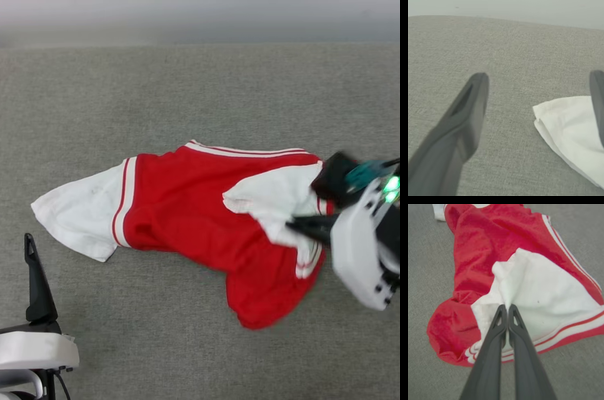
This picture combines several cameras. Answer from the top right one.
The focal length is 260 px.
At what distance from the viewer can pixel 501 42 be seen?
14.68 inches

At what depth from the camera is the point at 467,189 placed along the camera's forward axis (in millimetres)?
205

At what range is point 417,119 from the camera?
10.33 inches

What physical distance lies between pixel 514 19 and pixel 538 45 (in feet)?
1.023

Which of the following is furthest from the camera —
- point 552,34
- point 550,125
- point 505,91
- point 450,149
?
point 552,34

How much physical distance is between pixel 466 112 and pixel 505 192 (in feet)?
0.427

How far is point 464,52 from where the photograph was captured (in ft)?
1.158

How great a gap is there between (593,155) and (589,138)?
0.051 feet

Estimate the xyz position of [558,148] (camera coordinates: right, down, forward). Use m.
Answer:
(0.043, 0.041, 0.209)

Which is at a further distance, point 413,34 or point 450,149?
point 413,34

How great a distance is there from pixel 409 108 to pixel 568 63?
0.182 meters

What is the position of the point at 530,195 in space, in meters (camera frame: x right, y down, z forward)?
(0.018, 0.070, 0.195)

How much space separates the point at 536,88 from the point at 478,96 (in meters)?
0.191

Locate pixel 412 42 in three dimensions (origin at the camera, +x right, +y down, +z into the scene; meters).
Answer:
(-0.134, -0.082, 0.390)

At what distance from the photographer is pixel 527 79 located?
29.3 cm

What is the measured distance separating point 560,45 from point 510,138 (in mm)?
177

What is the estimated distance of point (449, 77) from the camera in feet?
1.010

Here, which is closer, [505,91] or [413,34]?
[505,91]

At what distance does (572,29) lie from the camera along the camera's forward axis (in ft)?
1.315

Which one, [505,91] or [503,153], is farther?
[505,91]

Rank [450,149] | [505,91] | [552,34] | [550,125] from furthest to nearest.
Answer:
1. [552,34]
2. [505,91]
3. [550,125]
4. [450,149]

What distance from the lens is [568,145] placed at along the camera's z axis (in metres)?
0.206

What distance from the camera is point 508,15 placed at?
0.639 metres
